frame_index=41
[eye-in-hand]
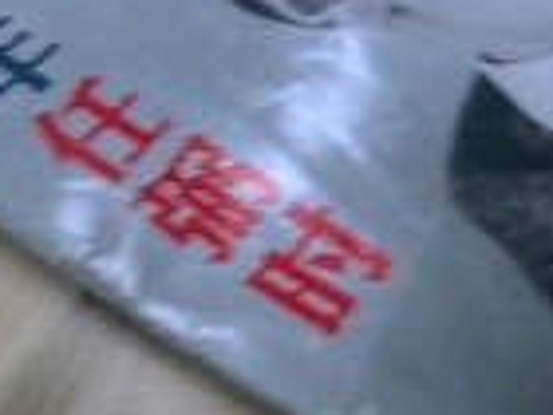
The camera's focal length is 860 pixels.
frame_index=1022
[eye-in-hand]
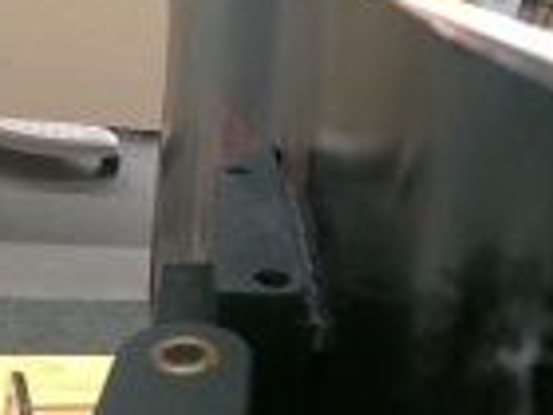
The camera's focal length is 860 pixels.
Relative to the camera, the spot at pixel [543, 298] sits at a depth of 58 millimetres.
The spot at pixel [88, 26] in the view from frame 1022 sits 1441 millimetres from the camera.
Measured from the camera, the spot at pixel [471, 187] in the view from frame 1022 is 66 millimetres away.
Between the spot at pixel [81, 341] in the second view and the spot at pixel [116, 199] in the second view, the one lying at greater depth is the spot at pixel [116, 199] in the second view.
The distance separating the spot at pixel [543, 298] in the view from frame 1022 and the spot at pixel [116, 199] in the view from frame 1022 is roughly 1960 millimetres.
